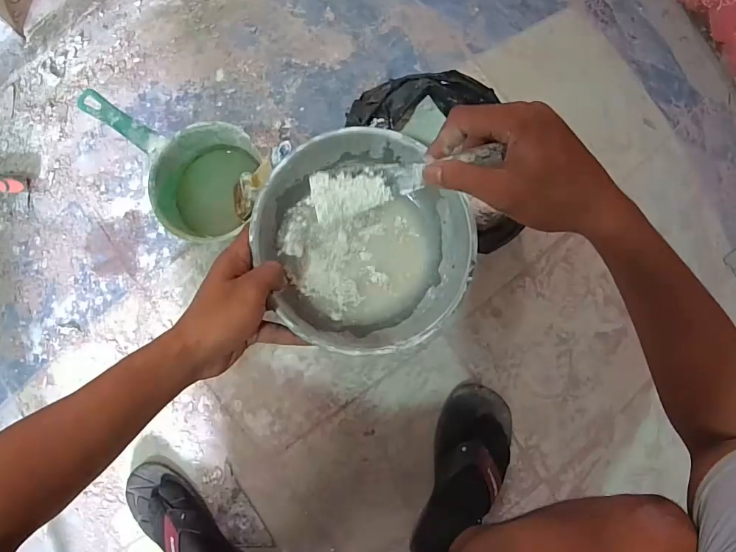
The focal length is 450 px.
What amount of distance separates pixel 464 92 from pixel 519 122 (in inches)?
9.98

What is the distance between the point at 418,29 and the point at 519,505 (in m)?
0.756

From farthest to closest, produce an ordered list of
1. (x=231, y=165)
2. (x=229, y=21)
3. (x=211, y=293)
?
(x=229, y=21)
(x=231, y=165)
(x=211, y=293)

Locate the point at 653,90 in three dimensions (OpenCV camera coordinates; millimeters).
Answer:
(542, -349, 675)

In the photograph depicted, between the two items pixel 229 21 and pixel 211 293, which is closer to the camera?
pixel 211 293

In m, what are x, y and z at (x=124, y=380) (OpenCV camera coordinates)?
(-0.175, 0.075, 0.288)

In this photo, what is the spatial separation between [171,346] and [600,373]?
618 mm

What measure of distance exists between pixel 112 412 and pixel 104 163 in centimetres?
44.8

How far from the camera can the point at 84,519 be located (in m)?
0.537

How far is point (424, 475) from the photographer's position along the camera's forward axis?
23.62 inches

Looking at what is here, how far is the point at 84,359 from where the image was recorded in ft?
1.820

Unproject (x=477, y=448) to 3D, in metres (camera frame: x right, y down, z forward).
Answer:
(0.151, 0.229, 0.565)

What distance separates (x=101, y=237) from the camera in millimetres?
562

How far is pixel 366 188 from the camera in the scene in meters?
0.336

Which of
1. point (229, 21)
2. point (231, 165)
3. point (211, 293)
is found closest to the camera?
point (211, 293)

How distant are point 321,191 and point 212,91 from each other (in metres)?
0.377

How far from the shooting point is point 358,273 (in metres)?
0.449

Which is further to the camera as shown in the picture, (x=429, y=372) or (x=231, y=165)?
(x=429, y=372)

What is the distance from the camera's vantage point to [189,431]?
0.568m

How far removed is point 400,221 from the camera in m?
0.459

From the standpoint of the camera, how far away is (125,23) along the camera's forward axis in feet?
1.881

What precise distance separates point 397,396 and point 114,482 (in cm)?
44.6
